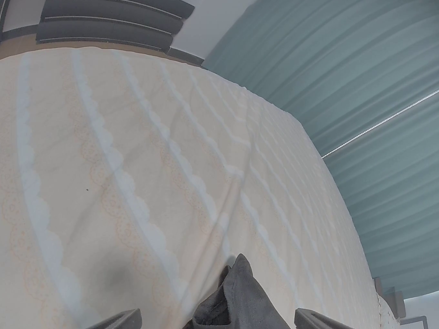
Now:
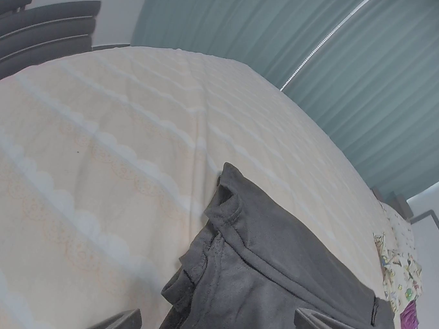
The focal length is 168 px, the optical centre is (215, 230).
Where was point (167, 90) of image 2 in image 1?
[214, 135]
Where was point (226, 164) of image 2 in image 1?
[239, 256]
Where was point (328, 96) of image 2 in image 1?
[365, 178]
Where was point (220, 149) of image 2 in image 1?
[242, 228]
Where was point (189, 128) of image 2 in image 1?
[218, 193]
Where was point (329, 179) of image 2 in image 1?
[337, 272]
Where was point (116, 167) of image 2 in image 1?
[121, 226]
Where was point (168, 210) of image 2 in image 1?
[158, 297]
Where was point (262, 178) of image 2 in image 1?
[271, 271]
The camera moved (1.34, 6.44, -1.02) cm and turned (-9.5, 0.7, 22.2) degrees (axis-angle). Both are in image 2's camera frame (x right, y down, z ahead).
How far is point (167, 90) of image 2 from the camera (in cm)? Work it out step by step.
In image 1: (214, 135)
Lens distortion: too large to triangulate
Estimated depth ~ 23.4 cm
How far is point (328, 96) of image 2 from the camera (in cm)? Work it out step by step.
In image 1: (365, 178)
Lens distortion: too large to triangulate
Estimated depth ~ 96.1 cm
